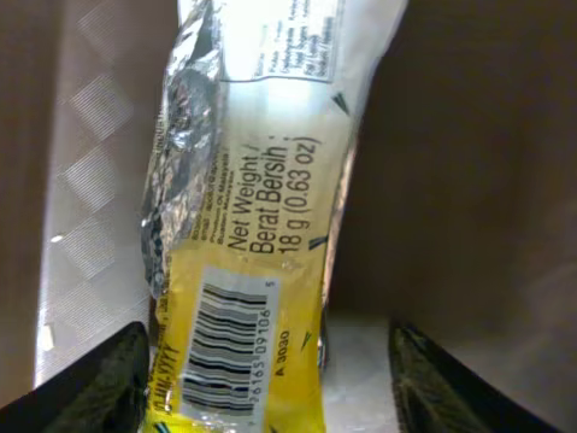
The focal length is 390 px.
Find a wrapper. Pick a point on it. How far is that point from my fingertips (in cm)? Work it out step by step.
Where the fingertips would meet: pixel (264, 357), depth ≈ 9.5 cm
Wrapper: pixel (275, 58), depth ≈ 6.3 cm
Ahead = object depth − fingertip depth = 6.3 − 9.5 = -3.2 cm
Right of the fingertips ≈ 0.2 cm
Down from the fingertips ≈ -6.0 cm
Straight-line distance = √(ahead² + right² + down²) = √((-3.2)² + 0.2² + (-6.0)²) = 6.8 cm
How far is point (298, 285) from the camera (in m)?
0.067
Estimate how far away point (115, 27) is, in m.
0.092
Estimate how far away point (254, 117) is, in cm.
6.3
